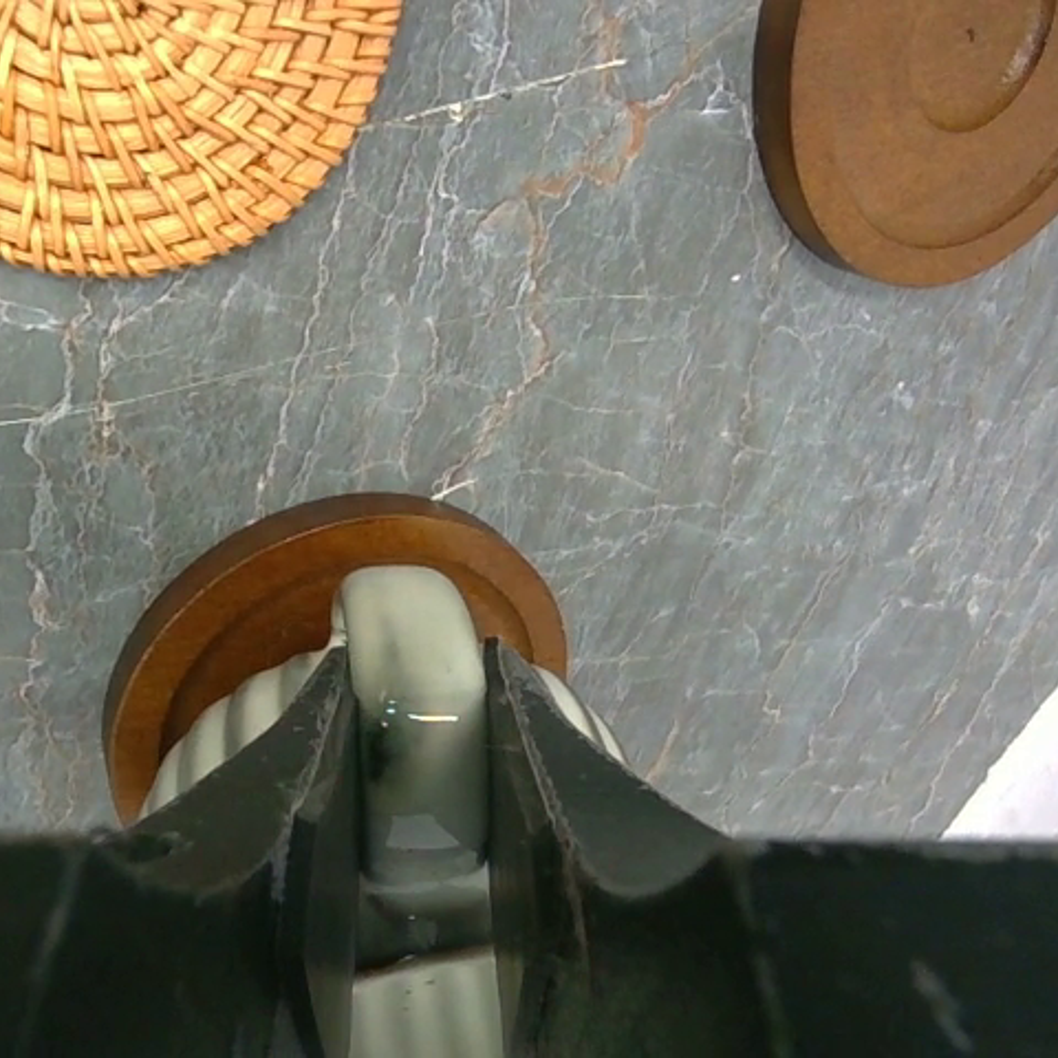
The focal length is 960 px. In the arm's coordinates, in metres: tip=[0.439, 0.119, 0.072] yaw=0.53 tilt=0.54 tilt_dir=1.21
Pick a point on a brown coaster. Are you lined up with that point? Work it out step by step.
Brown coaster: at (942, 104)
Where the gripper would land: (295, 474)
Gap right in the picture ~ 0.150 m
Gap up in the picture ~ 0.064 m
Picture right, in the arm's axes = (cos(yaw), sin(yaw)) = (cos(0.53), sin(0.53)) = (0.863, 0.506)
Picture up, in the arm's axes = (-sin(yaw), cos(yaw)) = (-0.506, 0.863)
Move = gap right * picture right + gap up * picture up = 0.150 * (0.863, 0.506) + 0.064 * (-0.506, 0.863) = (0.097, 0.131) m
Target = tip + move = (0.439, 0.119) + (0.097, 0.131) = (0.536, 0.250) m
Length of the move = sqrt(0.097**2 + 0.131**2) = 0.163 m
Lined up (within 0.02 m)? 0.163 >= 0.02, so no
